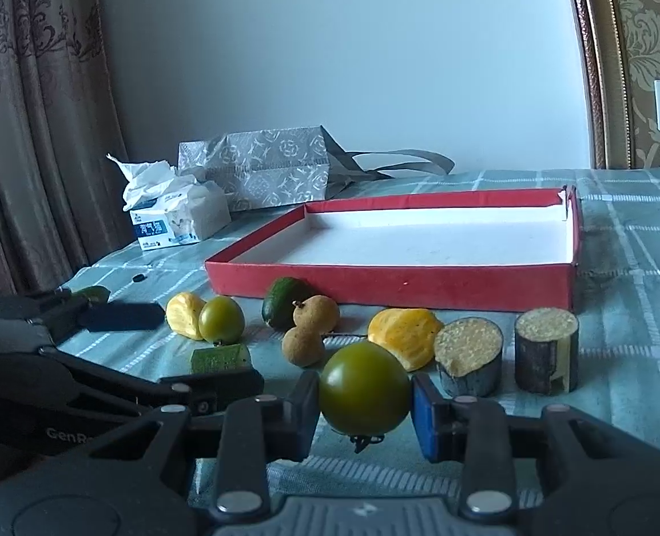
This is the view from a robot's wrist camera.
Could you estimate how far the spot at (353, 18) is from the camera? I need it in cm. About 79.3 cm.
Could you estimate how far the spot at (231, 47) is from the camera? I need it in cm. About 94.1 cm.
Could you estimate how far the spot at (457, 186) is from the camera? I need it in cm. About 60.3 cm.
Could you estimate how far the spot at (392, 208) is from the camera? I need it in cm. About 48.0 cm.
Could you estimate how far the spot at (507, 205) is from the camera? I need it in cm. About 41.3 cm.
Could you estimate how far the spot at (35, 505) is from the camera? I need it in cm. About 4.7 cm.
